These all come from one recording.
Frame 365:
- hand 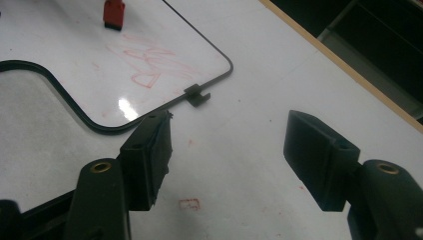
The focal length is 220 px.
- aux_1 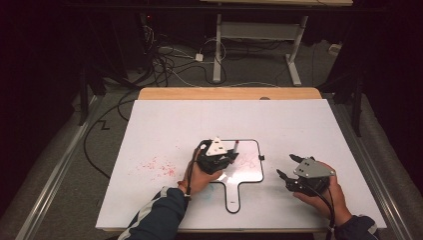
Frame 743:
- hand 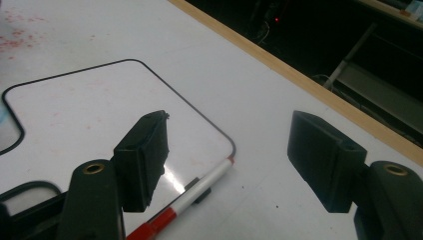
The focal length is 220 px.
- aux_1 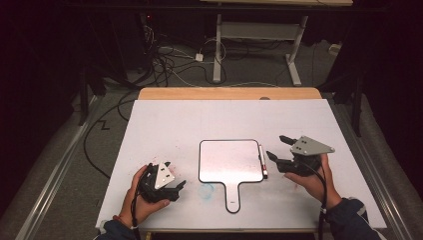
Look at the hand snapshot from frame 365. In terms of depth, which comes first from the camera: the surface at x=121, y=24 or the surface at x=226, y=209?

surface at x=226, y=209

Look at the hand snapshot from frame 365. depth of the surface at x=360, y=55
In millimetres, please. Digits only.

1391

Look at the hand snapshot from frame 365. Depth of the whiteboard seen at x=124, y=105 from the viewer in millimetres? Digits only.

160

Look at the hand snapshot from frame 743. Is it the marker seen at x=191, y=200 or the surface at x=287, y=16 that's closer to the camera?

marker seen at x=191, y=200

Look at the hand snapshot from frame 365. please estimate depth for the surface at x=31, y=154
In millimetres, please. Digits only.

121

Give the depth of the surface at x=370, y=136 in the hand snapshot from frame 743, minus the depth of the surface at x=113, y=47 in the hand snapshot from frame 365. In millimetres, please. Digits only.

143

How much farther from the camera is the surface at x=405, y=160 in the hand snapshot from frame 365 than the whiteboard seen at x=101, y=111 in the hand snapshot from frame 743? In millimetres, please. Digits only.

48

